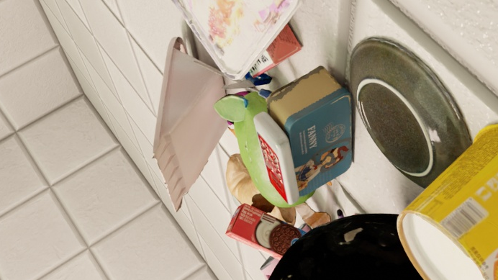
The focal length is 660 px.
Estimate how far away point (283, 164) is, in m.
0.768
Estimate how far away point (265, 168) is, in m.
0.928
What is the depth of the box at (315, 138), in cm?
79.0
